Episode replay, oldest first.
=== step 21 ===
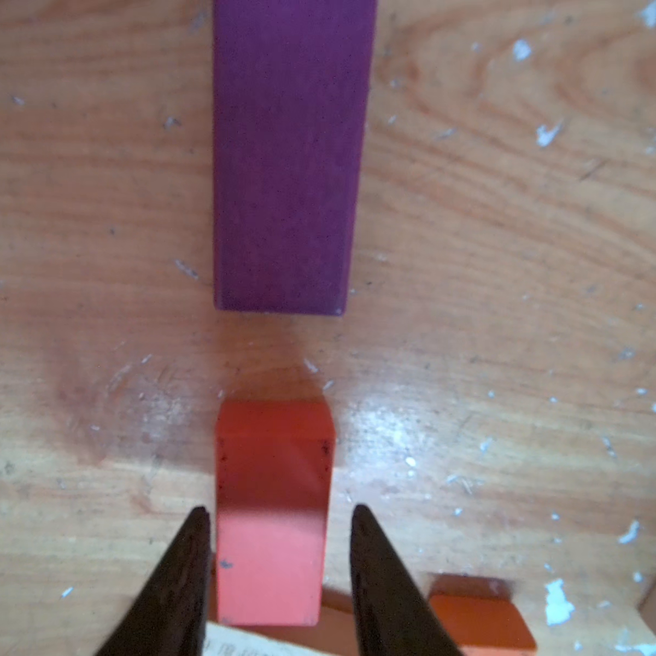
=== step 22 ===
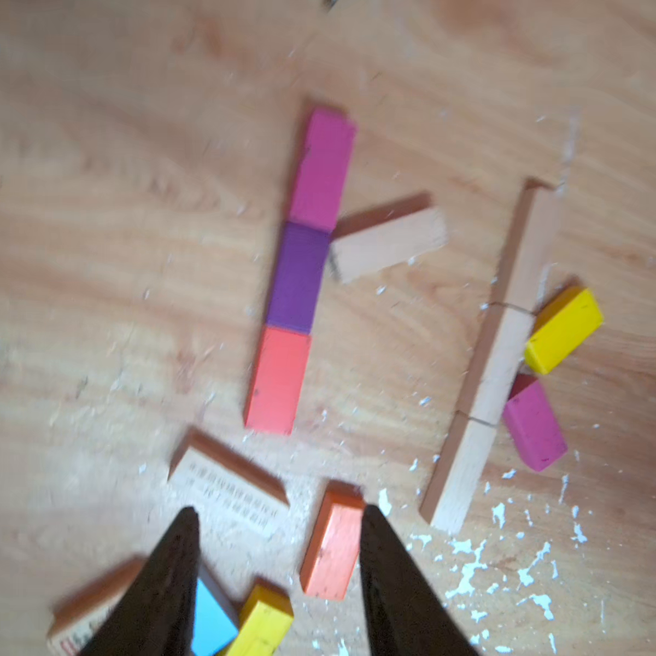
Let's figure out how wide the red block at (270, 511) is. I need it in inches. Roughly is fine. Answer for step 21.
1 inch
